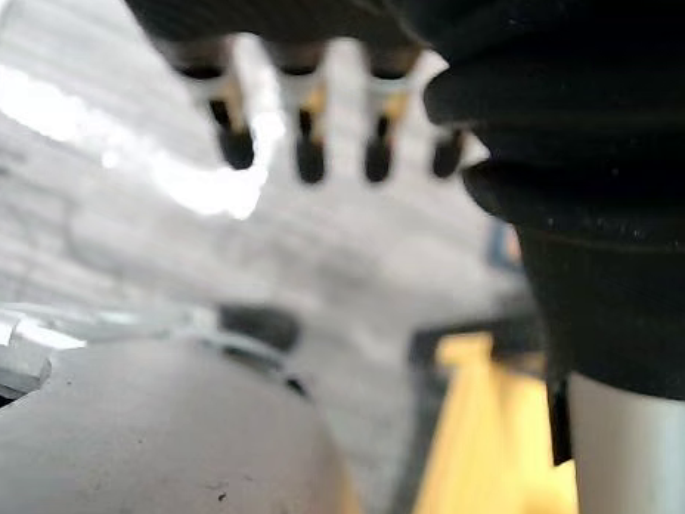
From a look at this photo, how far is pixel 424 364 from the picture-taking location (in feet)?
1.919

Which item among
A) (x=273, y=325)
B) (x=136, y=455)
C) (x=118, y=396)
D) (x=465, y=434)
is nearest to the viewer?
(x=136, y=455)

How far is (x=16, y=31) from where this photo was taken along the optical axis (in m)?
0.530

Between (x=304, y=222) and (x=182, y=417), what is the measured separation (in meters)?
0.457

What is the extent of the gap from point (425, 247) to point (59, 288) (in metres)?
0.455

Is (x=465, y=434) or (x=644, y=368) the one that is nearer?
(x=644, y=368)

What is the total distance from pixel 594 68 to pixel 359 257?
53.8cm

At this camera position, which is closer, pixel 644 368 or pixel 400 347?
pixel 644 368

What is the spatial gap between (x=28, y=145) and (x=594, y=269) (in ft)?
2.021

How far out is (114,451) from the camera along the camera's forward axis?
102 mm

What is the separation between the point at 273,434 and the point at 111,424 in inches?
2.00

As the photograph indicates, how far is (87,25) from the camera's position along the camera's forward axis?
0.552 metres

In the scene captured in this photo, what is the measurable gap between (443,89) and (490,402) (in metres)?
0.410

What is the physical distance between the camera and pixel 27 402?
112 mm

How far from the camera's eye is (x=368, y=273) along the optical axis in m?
0.586

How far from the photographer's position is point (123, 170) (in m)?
0.533

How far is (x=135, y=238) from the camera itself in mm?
520

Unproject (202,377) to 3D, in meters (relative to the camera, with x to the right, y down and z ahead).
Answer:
(-0.050, 0.043, 0.156)

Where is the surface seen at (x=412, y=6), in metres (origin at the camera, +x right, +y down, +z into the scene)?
(0.010, -0.035, 0.063)

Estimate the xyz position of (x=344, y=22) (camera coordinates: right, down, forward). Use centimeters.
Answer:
(0.0, -5.0, 9.6)

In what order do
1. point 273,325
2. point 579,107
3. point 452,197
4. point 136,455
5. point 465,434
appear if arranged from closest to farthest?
1. point 579,107
2. point 136,455
3. point 465,434
4. point 273,325
5. point 452,197

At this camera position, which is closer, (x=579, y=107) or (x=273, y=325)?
(x=579, y=107)

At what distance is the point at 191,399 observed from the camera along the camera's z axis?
0.451ft
